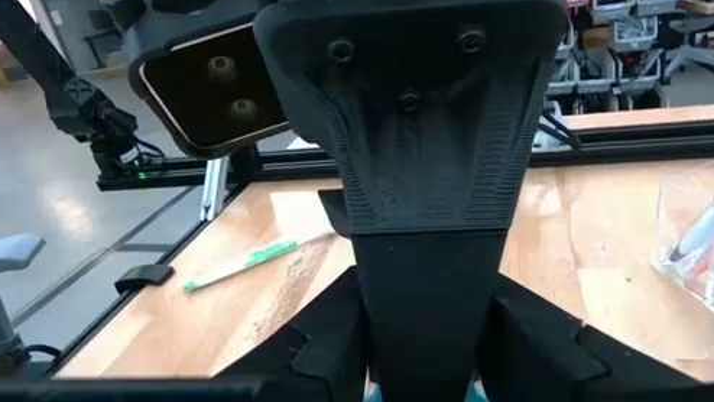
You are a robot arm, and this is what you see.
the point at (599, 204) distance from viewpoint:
47.2 cm.
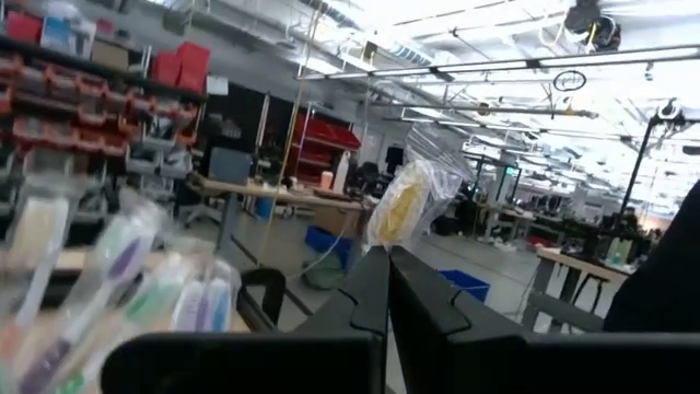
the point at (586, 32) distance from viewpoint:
333.9 cm.
